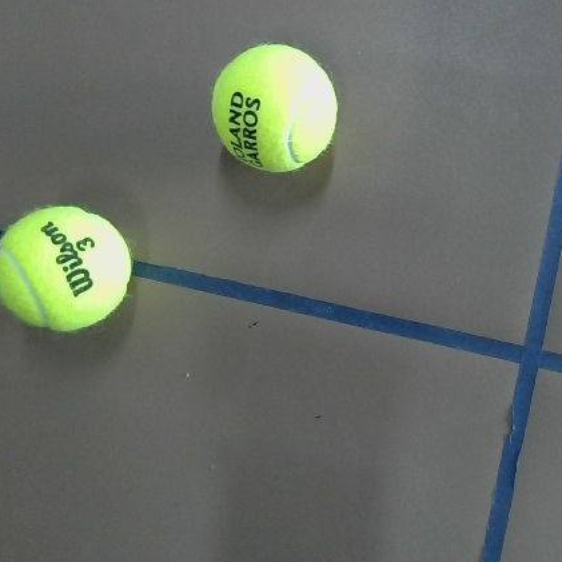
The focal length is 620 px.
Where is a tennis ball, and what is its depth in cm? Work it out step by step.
Pixel: (60, 270)
Edge pixels: (62, 207), (62, 330)
Size in the image = 330 - 207 = 123 px
Physical size ~ 6.5 cm
Distance from the camera = focal length * physical size / size in the image = 620 * 6.5 / 123 = 32.8 cm
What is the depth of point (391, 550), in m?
0.340
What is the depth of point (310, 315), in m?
0.359
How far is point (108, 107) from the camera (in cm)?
38.6
